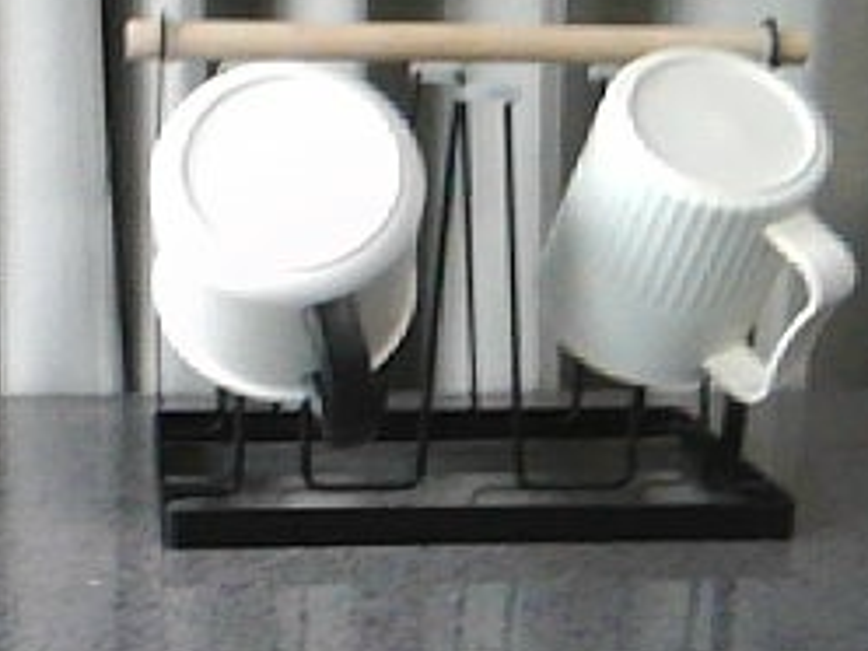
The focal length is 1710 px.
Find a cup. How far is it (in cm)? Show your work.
Pixel: (677, 229)
Opposite edges: (652, 384), (773, 75)
Size in pixels = sqrt((773 - 652)^2 + (384 - 75)^2) = 332 px
Physical size ≈ 11.4 cm
Distance = focal length * physical size / size in pixels = 1710 * 11.4 / 332 = 58.7 cm
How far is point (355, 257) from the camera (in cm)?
52.6
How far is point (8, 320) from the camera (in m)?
0.779
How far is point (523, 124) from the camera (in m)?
0.727
